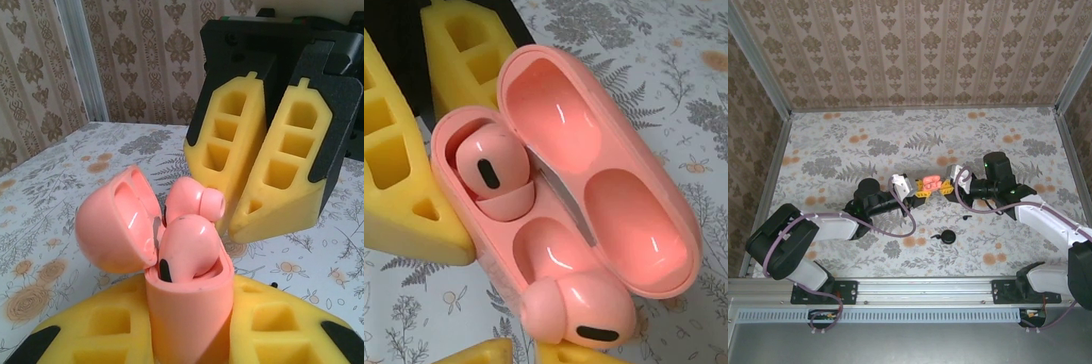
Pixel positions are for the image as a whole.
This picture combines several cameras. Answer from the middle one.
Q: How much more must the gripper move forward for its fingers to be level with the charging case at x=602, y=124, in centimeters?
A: 1.0 centimeters or so.
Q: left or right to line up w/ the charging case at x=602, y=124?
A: right
